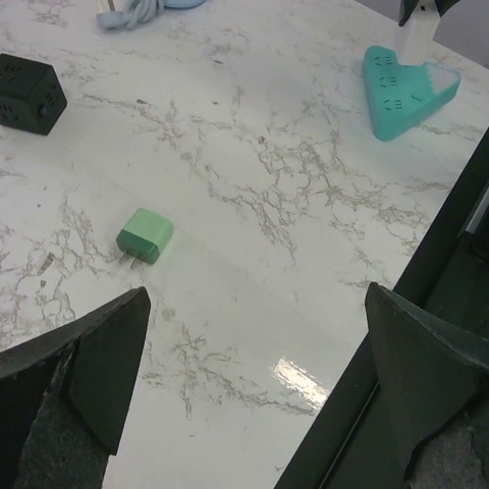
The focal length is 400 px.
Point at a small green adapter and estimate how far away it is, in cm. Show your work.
Location: (145, 234)
Endpoints: (133, 257), (156, 212)
Apparent size = sqrt((156 - 133)**2 + (257 - 212)**2) = 51 px
True size ~ 5.0 cm
Distance = focal length * true size / apparent size = 400 * 5.0 / 51 = 39.2 cm
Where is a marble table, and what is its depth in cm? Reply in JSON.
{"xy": [265, 153], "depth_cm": 49.2}
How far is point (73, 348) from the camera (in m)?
0.092
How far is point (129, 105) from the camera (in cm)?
50.5
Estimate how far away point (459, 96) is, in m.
0.580
